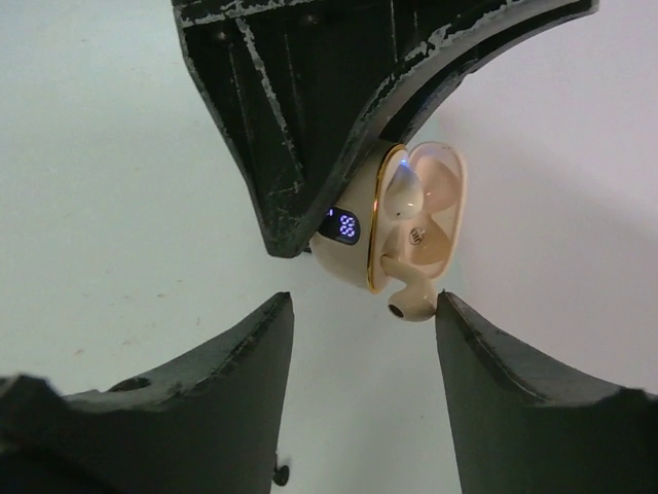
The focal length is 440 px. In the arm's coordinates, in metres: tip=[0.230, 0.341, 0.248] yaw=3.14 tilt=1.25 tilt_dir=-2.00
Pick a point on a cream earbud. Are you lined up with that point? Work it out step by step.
Cream earbud: at (414, 298)
Where the gripper would land if lowered straight down: (99, 309)
Error right in the image: about 0.008 m
Error up in the image: about 0.000 m
Image right, in the arm's axes = (cos(yaw), sin(yaw)) = (cos(3.14), sin(3.14)) = (-1.000, 0.002)
Image up, in the arm's axes = (-sin(yaw), cos(yaw)) = (-0.002, -1.000)
Move = error right * image right + error up * image up = 0.008 * (-1.000, 0.002) + 0.000 * (-0.002, -1.000) = (-0.008, 0.000) m
Target = tip + move = (0.230, 0.341) + (-0.008, 0.000) = (0.222, 0.341) m
Length of the move = sqrt((-0.008)^2 + 0.000^2) = 0.008 m
Lined up (within 0.02 m)? 0.008 < 0.02, so yes
